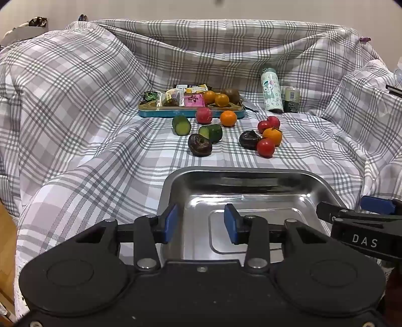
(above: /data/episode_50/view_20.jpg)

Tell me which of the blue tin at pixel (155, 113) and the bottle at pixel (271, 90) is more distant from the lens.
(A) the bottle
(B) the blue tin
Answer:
(A)
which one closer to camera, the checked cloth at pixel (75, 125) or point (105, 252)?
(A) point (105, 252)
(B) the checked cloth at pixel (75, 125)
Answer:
(A)
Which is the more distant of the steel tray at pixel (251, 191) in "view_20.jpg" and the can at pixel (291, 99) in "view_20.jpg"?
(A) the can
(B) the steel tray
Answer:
(A)
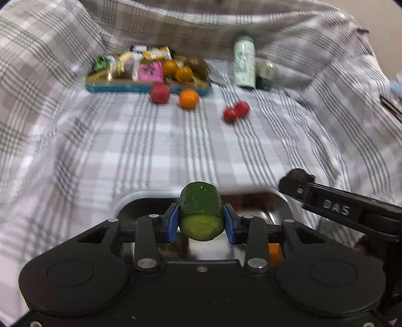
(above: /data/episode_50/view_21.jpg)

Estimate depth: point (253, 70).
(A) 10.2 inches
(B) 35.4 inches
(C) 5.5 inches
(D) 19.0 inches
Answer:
(D)
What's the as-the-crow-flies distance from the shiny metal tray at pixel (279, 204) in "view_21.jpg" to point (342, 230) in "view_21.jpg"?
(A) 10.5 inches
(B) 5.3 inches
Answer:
(B)
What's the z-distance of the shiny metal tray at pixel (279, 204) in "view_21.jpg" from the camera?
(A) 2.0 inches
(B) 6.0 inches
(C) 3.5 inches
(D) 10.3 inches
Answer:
(D)
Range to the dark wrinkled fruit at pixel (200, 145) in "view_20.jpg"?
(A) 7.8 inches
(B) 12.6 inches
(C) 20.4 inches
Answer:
(B)
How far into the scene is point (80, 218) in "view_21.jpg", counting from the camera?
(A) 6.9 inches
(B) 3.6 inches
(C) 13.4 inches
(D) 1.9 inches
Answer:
(A)
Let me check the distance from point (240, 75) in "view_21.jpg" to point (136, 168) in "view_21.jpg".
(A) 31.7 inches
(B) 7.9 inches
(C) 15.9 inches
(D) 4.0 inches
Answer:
(C)
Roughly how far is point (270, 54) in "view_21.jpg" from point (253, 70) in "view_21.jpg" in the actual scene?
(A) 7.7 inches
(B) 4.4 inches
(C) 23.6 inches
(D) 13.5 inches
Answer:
(B)
